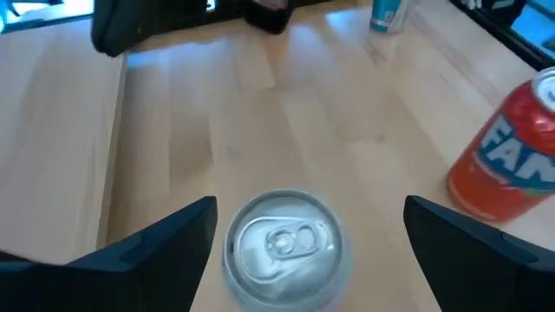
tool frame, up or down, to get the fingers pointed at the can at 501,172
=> Down.
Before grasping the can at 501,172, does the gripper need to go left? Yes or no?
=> No.
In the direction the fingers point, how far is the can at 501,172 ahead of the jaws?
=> 8.7 cm.
